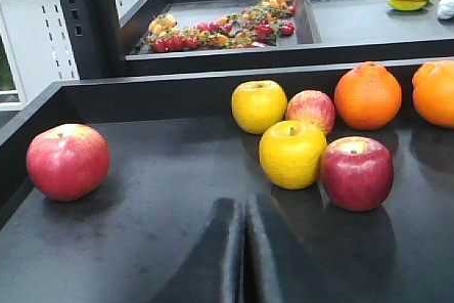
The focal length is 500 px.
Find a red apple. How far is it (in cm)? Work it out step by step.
Pixel: (355, 162)
Endpoints: (356, 136), (356, 210)
Size in the image = 210 - 136 = 74 px
Actual size ≈ 8.3 cm
Depth = focal length * actual size / size in the image = 500 * 8.3 / 74 = 56.1 cm
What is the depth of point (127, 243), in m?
0.551
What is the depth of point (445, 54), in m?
0.876
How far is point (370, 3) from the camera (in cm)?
138.8
